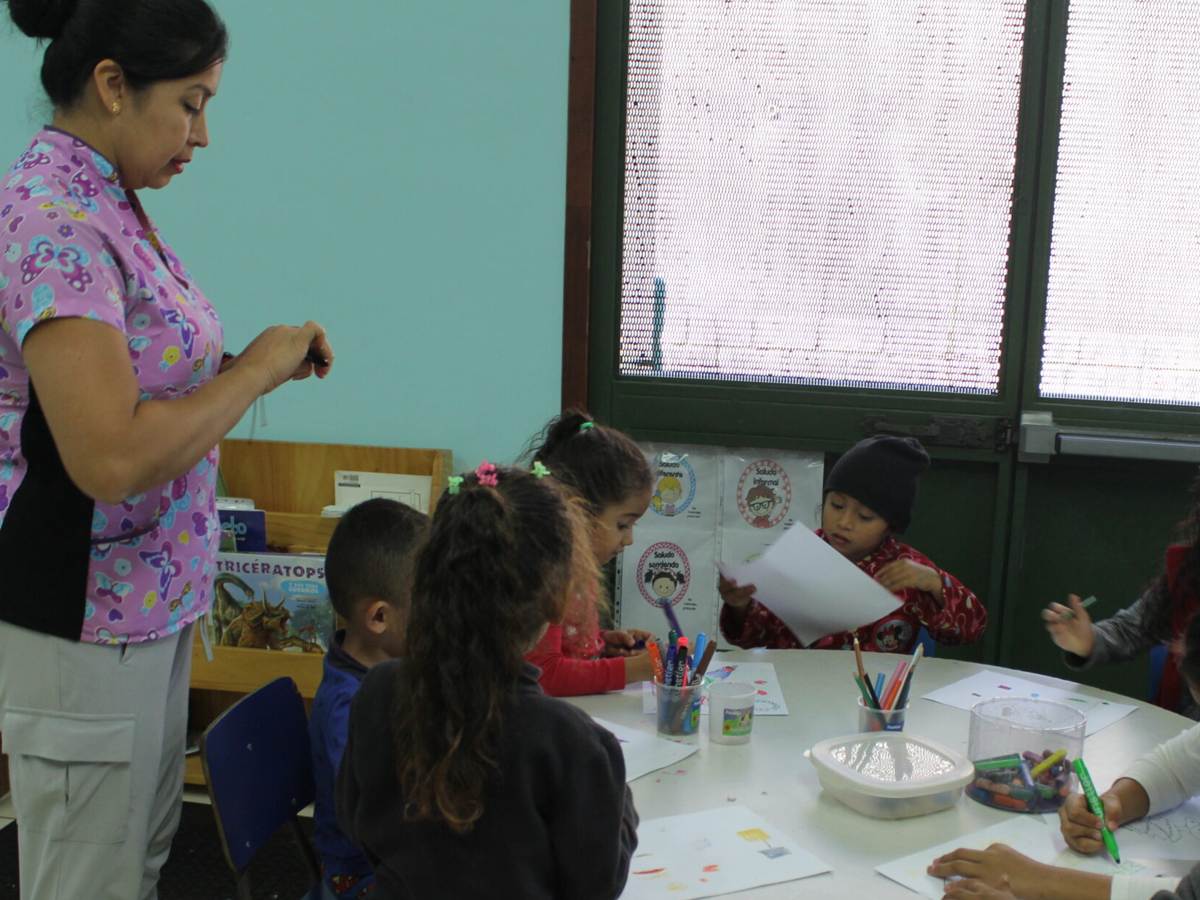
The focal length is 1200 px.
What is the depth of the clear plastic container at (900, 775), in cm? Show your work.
Edge pixels: (817, 774), (973, 774)
Real size ≈ 22.0 cm
Size in the image = 973 − 817 = 156 px
Distance = focal length × real size ÷ size in the image = 1200 × 22.0 ÷ 156 = 169.2 cm
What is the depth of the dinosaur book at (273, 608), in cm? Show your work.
Edge pixels: (211, 611), (332, 611)
Real size ≈ 31.4 cm
Size in the image = 332 − 211 = 121 px
Distance = focal length × real size ÷ size in the image = 1200 × 31.4 ÷ 121 = 311.4 cm
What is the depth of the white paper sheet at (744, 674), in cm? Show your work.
Edge pixels: (703, 683), (782, 693)
Real size ≈ 14.7 cm
Size in the image = √((782 − 703)² + (693 − 683)²) = 80 px
Distance = focal length × real size ÷ size in the image = 1200 × 14.7 ÷ 80 = 220.5 cm
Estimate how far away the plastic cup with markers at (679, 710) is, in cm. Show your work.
Edge pixels: (678, 685), (678, 738)
Real size ≈ 8.3 cm
Size in the image = 738 − 685 = 53 px
Distance = focal length × real size ÷ size in the image = 1200 × 8.3 ÷ 53 = 187.9 cm
